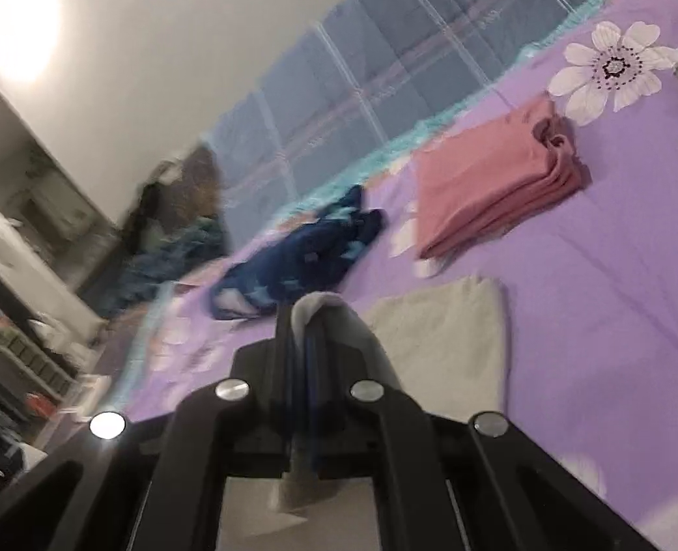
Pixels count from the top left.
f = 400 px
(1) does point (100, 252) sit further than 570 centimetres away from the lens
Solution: no
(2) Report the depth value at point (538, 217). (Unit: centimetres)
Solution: approx. 36.0 centimetres
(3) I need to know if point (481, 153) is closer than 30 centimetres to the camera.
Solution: no
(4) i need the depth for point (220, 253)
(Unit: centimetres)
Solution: approx. 137.4 centimetres
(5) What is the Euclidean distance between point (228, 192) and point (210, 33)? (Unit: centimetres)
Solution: approx. 62.8 centimetres
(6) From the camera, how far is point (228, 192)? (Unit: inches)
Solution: approx. 50.4 inches
